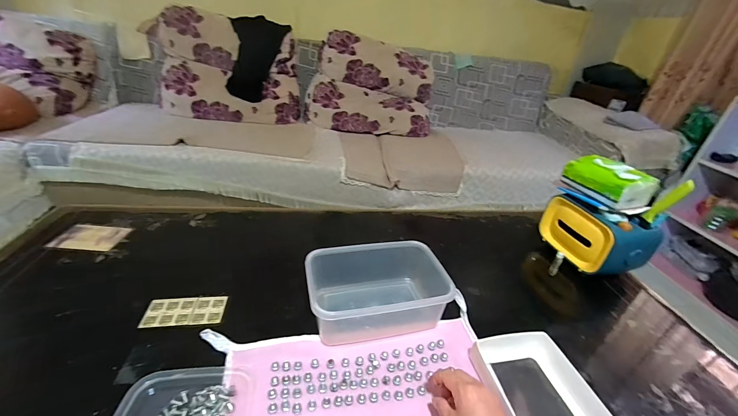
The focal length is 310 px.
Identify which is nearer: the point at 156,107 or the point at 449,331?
the point at 449,331

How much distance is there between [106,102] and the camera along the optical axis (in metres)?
1.582

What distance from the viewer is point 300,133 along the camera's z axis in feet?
5.071

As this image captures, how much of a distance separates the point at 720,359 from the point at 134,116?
1.980m

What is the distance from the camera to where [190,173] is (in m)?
1.231

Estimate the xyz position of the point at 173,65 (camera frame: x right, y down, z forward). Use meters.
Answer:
(-0.951, -0.694, 1.514)

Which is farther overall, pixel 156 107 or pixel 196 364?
pixel 156 107

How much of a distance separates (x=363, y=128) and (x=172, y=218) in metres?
1.099

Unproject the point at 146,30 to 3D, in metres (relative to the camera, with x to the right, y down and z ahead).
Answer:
(-1.119, -0.894, 1.566)

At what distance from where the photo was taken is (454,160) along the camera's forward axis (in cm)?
147.4

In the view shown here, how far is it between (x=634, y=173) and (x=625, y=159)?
1169 mm

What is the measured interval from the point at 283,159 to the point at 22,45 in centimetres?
118.9

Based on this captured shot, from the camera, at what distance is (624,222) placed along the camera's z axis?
64.4cm

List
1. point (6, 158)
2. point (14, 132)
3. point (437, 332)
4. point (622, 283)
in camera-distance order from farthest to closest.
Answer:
point (14, 132)
point (6, 158)
point (622, 283)
point (437, 332)

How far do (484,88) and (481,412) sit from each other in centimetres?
208.3

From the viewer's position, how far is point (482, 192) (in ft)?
4.708

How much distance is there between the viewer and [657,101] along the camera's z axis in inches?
82.24

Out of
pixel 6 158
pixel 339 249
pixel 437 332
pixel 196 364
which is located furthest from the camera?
pixel 6 158

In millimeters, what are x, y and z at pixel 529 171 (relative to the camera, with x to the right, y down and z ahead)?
(771, -176, 1491)

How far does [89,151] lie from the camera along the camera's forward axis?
3.715ft

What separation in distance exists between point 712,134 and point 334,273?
223.0cm

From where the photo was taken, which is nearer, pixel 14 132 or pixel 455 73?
pixel 14 132

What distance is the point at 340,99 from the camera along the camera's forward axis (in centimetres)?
167.7
